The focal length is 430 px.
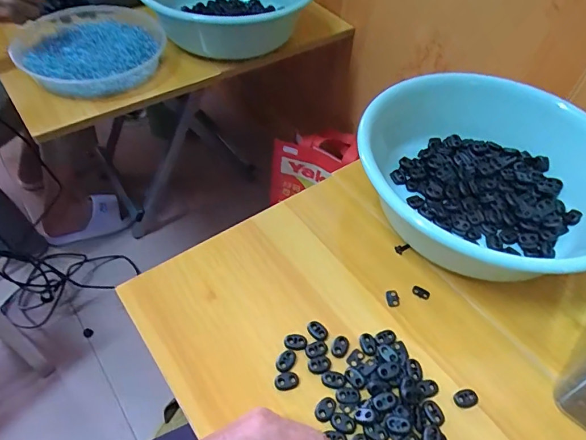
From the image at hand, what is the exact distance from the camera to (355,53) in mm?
952

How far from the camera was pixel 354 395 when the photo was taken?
1.294 ft

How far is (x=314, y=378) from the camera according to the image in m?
0.405

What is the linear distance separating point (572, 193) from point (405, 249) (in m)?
0.225

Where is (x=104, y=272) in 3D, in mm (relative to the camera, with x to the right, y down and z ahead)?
(-453, 125, 1044)

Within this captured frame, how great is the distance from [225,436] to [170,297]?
0.585 feet

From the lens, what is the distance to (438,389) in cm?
40.3

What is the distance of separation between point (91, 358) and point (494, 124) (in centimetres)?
84.3

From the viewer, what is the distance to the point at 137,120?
1.399 m

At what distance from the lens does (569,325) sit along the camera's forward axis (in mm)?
451

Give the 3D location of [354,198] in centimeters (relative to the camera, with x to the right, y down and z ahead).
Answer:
(7.7, -2.7, 54.8)

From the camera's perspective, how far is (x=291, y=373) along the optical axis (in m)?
0.405

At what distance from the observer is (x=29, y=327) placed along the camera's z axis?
36.53 inches

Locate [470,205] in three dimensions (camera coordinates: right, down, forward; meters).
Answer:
(0.217, -0.018, 0.532)

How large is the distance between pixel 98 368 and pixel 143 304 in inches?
20.30

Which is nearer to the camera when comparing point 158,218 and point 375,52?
point 375,52

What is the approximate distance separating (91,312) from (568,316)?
0.882m

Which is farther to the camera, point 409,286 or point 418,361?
point 409,286

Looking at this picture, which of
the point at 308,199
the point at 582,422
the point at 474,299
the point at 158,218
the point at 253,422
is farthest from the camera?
the point at 158,218

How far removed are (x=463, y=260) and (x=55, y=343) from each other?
0.847 metres

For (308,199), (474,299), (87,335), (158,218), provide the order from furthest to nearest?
(158,218), (87,335), (308,199), (474,299)

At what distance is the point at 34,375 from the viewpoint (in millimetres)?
861

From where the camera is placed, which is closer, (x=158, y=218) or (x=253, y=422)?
(x=253, y=422)
